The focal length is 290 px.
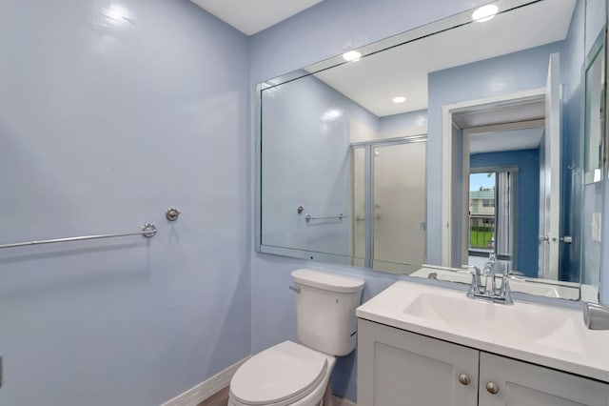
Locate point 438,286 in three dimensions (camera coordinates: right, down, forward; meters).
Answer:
(0.63, 0.39, 1.35)

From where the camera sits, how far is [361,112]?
173cm

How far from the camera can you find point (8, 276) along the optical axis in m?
1.10

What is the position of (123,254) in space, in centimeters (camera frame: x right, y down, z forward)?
(-89, 26, 142)

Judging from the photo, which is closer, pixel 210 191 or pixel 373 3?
pixel 373 3

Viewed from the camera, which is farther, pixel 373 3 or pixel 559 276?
pixel 373 3

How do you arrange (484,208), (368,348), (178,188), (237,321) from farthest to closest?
(237,321)
(178,188)
(484,208)
(368,348)

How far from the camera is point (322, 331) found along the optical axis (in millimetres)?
1533

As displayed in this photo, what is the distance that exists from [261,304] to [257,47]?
1.81 m

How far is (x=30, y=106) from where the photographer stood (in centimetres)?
114

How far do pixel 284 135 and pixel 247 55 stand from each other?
630mm

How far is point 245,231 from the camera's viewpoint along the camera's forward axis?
2.03 metres

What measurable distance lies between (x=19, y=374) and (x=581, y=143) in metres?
2.33

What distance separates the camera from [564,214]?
1.12 meters

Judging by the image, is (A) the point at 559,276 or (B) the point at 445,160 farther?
(B) the point at 445,160

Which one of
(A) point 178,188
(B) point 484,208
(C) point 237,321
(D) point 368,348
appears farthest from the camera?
(C) point 237,321

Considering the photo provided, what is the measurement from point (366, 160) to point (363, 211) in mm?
303

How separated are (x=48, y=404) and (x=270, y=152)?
1685 mm

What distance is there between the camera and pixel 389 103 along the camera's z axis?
1.57m

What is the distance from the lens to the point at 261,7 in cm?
173

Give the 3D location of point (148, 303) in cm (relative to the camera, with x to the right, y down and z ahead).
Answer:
(-82, 53, 151)

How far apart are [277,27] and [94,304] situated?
6.23 feet

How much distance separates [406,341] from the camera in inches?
38.9
